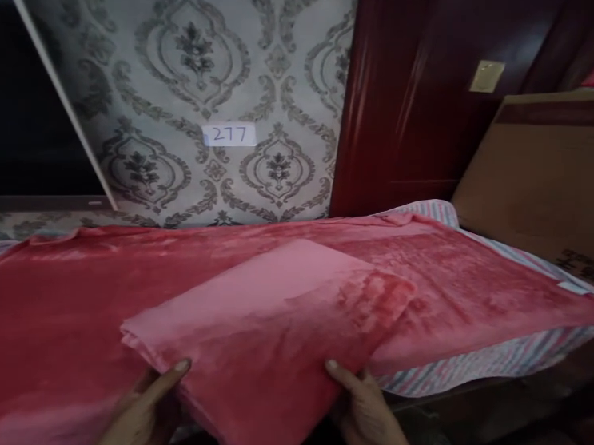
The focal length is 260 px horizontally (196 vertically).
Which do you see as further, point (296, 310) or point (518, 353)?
point (518, 353)

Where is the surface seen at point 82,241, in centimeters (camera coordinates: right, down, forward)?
(-56.8, 6.7, 70.4)

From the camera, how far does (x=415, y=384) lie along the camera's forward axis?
52.9 cm

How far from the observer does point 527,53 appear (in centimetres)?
70.9

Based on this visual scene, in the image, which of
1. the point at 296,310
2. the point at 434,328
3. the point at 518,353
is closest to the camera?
the point at 296,310

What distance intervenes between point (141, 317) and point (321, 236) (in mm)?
494

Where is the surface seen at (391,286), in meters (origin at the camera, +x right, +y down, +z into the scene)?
(0.171, 0.150, 0.447)

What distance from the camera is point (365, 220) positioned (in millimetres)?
835

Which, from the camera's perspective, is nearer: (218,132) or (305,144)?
(218,132)

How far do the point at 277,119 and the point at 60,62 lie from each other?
0.43 meters

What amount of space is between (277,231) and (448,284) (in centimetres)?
47.1

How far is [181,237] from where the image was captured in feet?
2.38

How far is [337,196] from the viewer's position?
0.88 meters

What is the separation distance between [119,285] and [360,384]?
50.6 cm

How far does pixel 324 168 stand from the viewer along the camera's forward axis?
79.6cm

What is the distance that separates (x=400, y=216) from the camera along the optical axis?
86.7cm

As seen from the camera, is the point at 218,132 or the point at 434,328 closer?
the point at 434,328

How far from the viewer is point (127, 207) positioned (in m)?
0.74

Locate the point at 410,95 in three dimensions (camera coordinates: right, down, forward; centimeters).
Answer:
(30.6, -44.5, 70.6)

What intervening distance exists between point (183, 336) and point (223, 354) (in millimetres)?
62

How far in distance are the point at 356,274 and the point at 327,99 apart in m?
0.58

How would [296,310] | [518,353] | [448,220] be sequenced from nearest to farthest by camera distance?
[296,310] < [518,353] < [448,220]

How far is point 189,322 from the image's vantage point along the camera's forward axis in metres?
0.34
